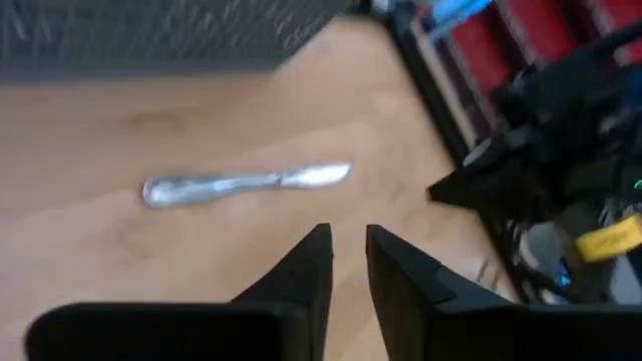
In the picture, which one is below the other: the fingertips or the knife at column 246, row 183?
In the picture, the fingertips are below the knife at column 246, row 183.
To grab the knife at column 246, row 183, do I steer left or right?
Going by the photo, left.
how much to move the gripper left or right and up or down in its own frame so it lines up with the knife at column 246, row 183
The gripper should go 0.074 m to the left and 0.034 m down.
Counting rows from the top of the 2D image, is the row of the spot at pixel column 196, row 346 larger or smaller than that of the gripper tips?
The row number is larger for the spot at pixel column 196, row 346.
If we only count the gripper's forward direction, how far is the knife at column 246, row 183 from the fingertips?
0.152 m from the fingertips.
